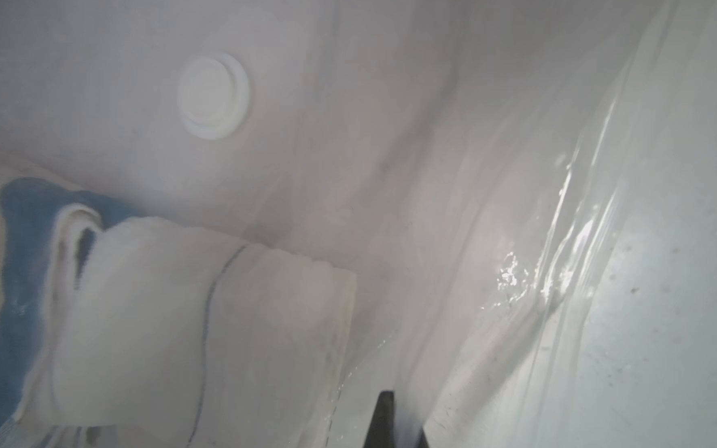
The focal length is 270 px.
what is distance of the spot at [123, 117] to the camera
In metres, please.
0.206 meters
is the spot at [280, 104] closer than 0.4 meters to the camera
yes
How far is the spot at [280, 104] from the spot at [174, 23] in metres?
0.100 meters
